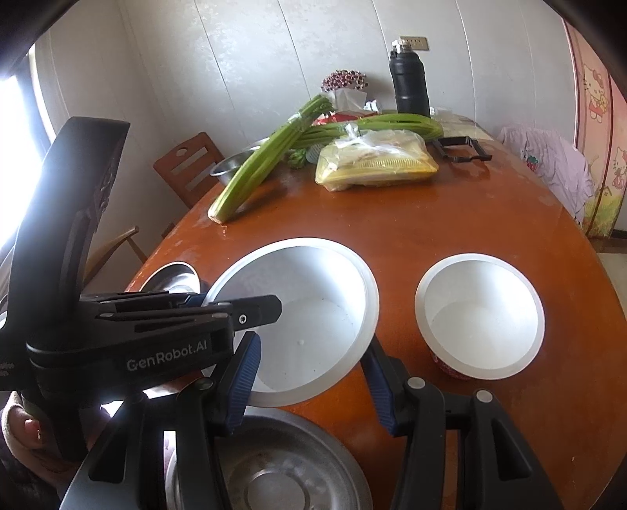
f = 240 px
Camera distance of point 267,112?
approximately 98.8 cm
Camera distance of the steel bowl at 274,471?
approximately 13.9 cm
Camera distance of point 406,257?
approximately 26.0 cm
